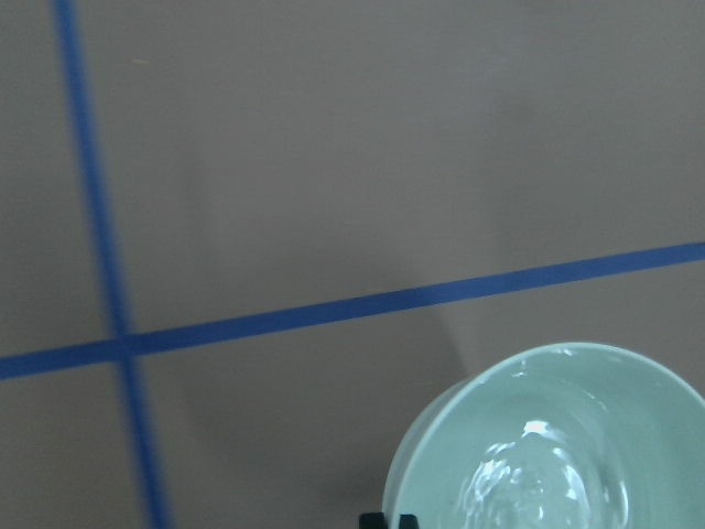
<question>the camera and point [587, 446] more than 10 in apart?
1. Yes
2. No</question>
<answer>2</answer>
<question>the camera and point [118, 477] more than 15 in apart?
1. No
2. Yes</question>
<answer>1</answer>
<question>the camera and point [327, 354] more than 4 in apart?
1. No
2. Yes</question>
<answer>2</answer>
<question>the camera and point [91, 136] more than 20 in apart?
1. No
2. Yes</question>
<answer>1</answer>
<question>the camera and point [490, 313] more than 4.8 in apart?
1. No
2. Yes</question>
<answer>2</answer>
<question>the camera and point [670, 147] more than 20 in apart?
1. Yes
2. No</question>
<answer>2</answer>
